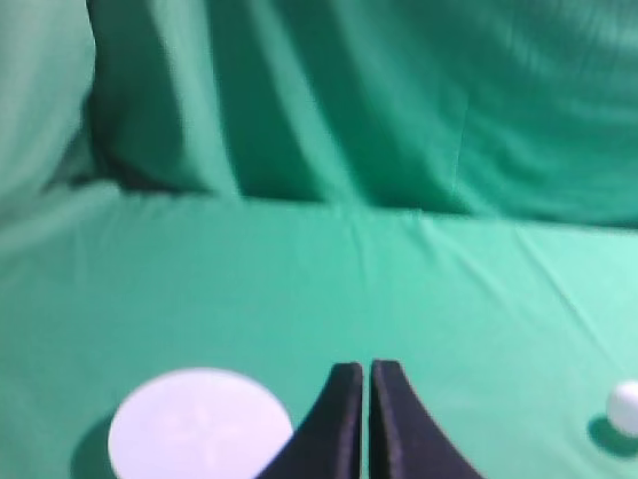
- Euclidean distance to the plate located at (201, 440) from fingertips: 0.285 m.
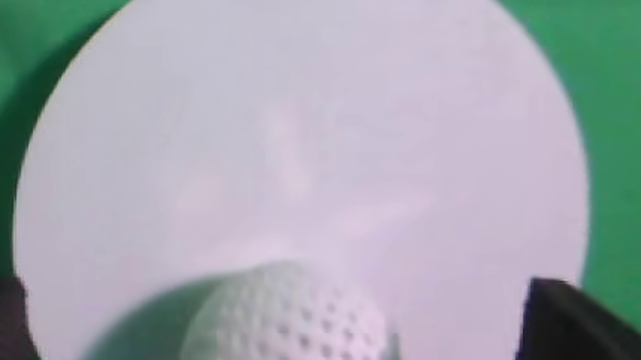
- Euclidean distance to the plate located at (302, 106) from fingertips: 0.051 m.
